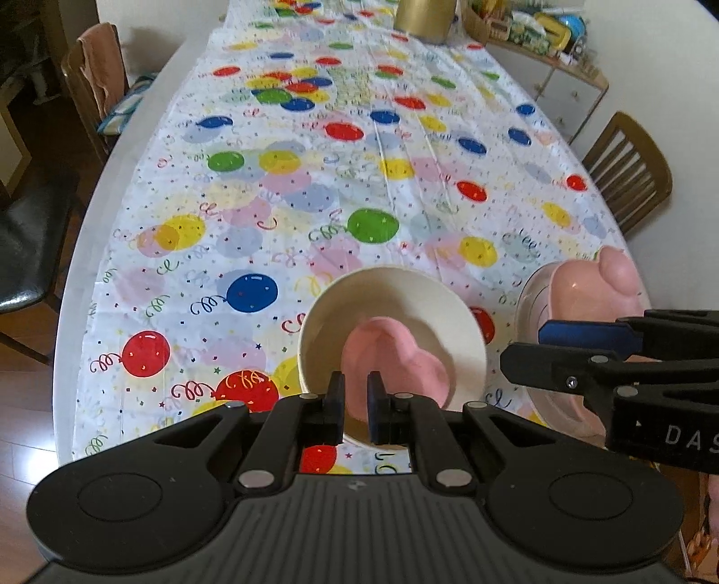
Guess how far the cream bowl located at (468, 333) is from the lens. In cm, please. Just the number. 20.5
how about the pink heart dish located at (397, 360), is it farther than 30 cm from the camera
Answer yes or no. no
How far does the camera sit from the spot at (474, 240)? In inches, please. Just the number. 14.1
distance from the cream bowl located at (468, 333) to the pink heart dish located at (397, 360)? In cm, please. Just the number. 5.2
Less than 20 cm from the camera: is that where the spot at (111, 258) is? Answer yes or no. no
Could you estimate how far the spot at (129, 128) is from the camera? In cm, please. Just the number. 37.1
